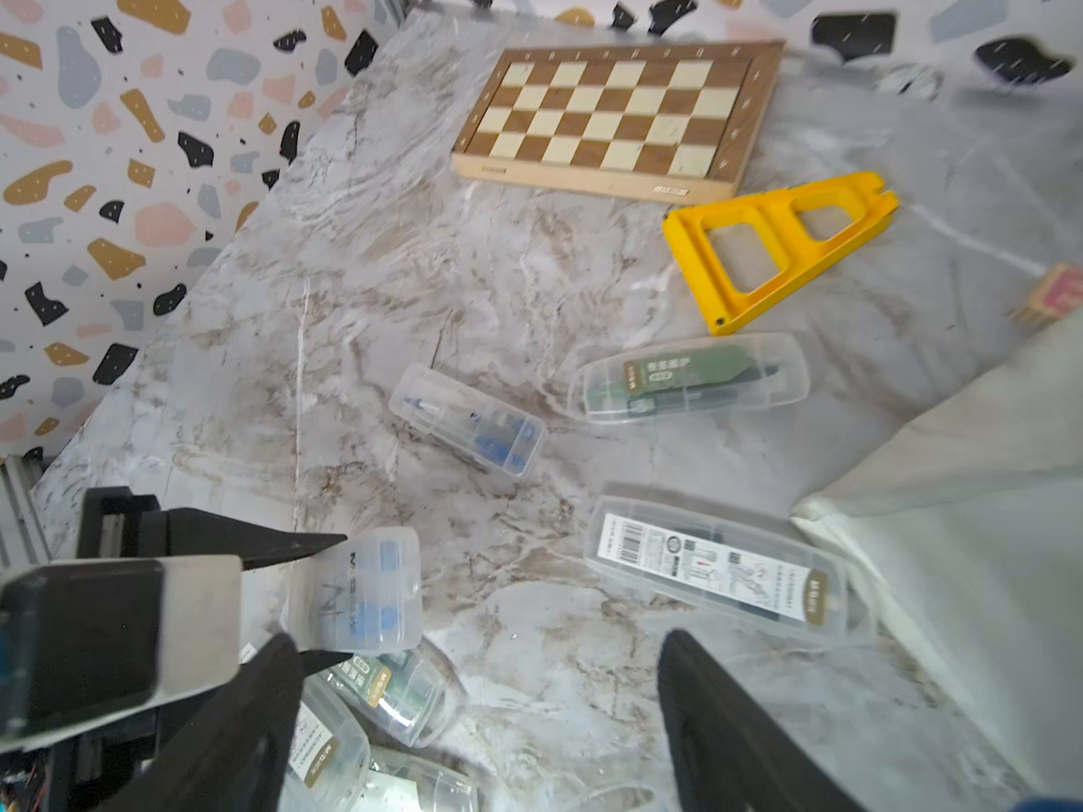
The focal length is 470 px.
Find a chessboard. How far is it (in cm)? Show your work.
Pixel: (605, 120)
Endpoints: (460, 130), (760, 123)
Apparent span = sqrt((760 - 460)**2 + (130 - 123)**2) = 300 px
Actual span ~ 24.0 cm
Depth = focal length * actual span / apparent span = 470 * 24.0 / 300 = 37.6 cm
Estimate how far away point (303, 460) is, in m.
0.40
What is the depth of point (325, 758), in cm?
26.8
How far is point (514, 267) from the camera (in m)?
0.39
